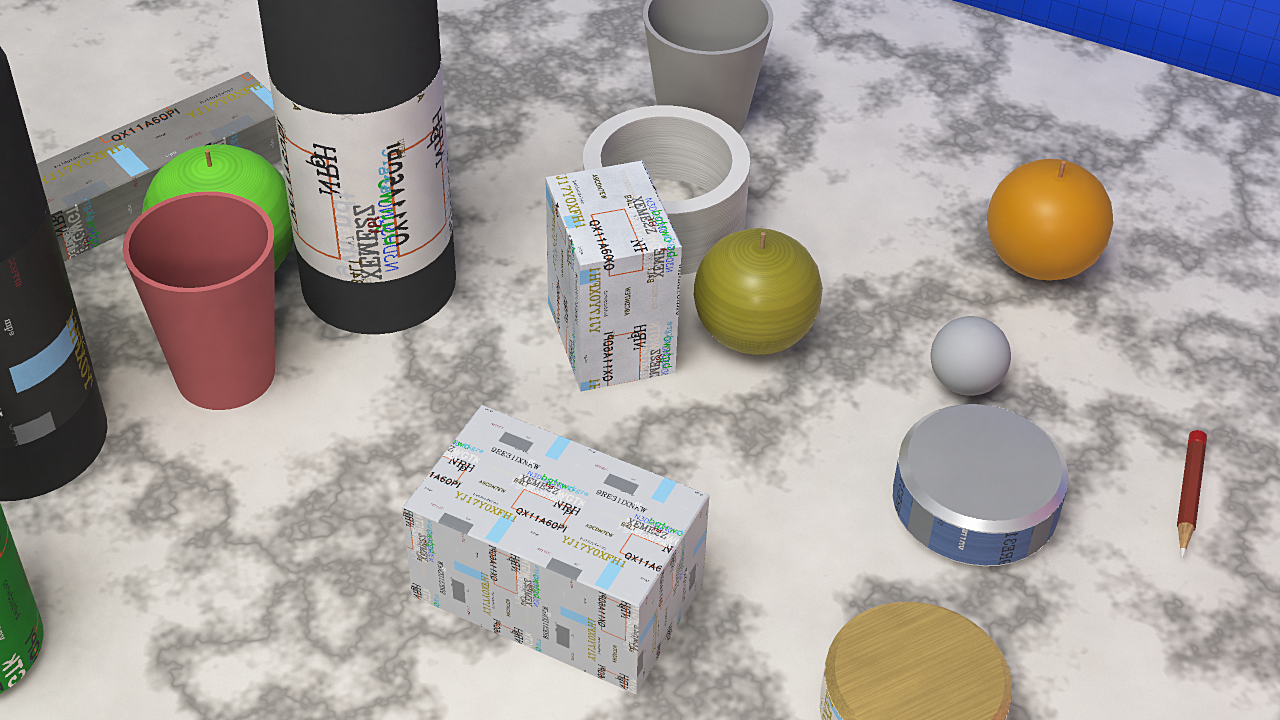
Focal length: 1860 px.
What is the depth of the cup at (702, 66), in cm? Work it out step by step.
Physical span ≈ 6.5 cm
Endpoints: (651, 66), (760, 66)
Span in the image = 760 - 651 = 109 px
Depth = focal length * physical span / span in the image = 1860 * 6.5 / 109 = 110.9 cm
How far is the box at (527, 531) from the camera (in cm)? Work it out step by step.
Physical span ≈ 14.2 cm
Endpoints: (420, 484), (690, 602)
Span in the image = sqrt((690 - 420)^2 + (602 - 484)^2) = 295 px
Depth = focal length * physical span / span in the image = 1860 * 14.2 / 295 = 89.5 cm
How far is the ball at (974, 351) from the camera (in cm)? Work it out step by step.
Physical span ≈ 4.2 cm
Endpoints: (943, 383), (998, 328)
Span in the image = sqrt((998 - 943)^2 + (383 - 328)^2) = 78 px
Depth = focal length * physical span / span in the image = 1860 * 4.2 / 78 = 100.2 cm
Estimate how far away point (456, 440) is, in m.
0.889
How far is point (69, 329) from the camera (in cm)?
91.0
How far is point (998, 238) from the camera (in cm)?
105.4
